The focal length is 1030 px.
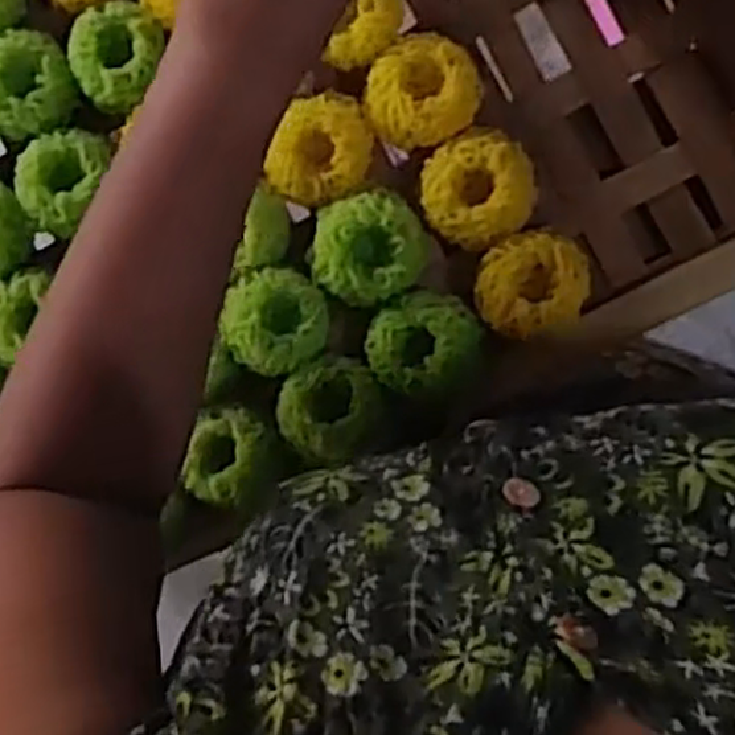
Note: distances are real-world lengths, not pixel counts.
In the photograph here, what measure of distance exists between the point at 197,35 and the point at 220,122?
34 millimetres

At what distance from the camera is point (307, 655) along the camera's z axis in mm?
300

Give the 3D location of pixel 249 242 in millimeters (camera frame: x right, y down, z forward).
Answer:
(-55, -58, 480)

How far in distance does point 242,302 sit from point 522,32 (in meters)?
0.182

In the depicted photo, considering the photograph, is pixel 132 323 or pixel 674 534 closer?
pixel 674 534

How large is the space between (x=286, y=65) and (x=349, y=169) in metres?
0.084

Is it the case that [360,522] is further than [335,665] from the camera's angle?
Yes

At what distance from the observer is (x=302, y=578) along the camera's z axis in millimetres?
333

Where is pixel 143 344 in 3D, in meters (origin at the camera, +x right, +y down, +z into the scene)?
(-0.085, -0.009, 0.387)

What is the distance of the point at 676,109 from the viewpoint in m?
0.491

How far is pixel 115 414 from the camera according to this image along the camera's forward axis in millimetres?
381

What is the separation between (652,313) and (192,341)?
0.223m

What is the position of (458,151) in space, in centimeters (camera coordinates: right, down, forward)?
(4.1, -9.8, 47.1)

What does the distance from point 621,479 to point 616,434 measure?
0.027 metres

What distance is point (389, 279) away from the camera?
0.472 m

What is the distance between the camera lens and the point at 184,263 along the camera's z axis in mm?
396

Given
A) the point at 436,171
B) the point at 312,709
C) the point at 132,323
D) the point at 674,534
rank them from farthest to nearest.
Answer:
1. the point at 436,171
2. the point at 132,323
3. the point at 674,534
4. the point at 312,709

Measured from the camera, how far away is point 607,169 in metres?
0.488

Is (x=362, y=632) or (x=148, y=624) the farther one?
(x=148, y=624)

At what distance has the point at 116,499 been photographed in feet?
1.246

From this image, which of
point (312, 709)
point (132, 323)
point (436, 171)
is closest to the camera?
point (312, 709)

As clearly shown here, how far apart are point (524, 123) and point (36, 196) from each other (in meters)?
0.234

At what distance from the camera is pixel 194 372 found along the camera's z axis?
1.370 feet
